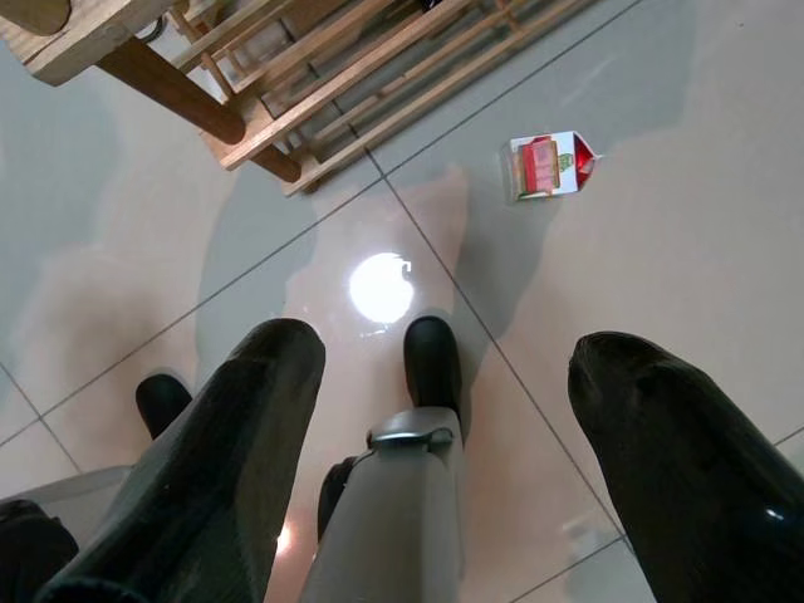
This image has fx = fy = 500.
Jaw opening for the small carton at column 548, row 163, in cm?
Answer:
6.8 cm
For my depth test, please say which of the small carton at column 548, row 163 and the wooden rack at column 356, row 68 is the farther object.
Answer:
the small carton
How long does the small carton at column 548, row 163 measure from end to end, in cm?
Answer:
10.6 cm
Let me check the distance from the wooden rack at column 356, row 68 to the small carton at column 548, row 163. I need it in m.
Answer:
0.275 m
